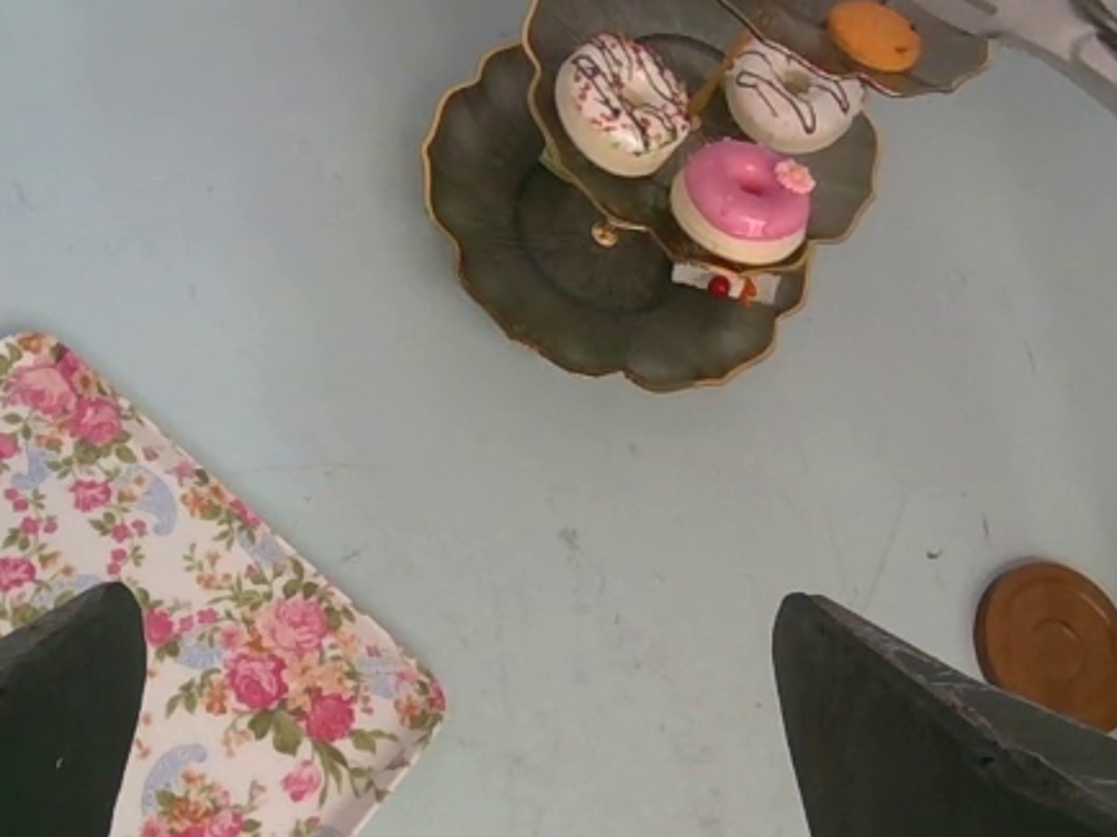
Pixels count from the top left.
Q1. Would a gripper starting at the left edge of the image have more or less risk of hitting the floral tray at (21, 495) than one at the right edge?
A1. more

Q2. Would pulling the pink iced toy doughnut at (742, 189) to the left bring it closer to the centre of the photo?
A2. yes

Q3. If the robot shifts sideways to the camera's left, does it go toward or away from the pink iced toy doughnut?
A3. away from

